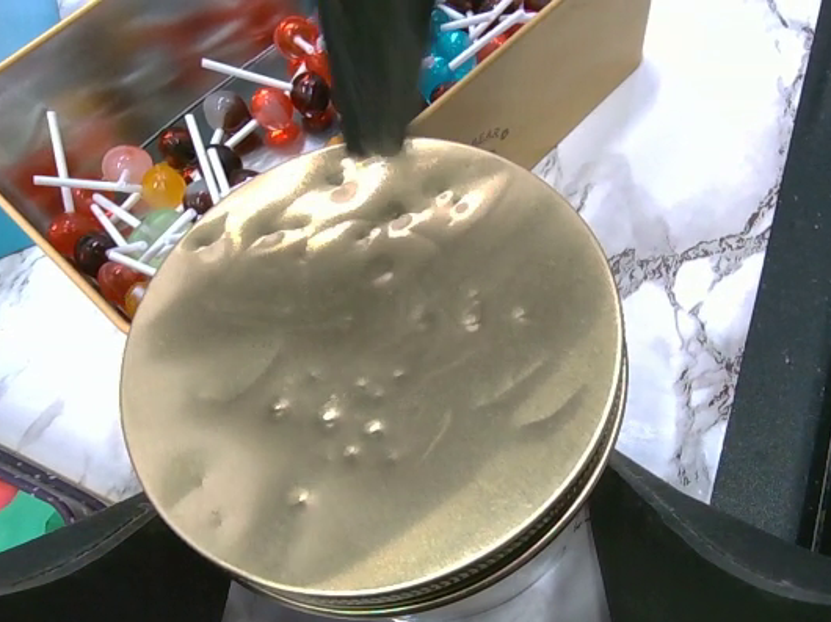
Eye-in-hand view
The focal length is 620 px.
The round gold disc-shaped tin is at a depth of 9.3 cm.
The round gold disc-shaped tin has a width of 7.8 cm.
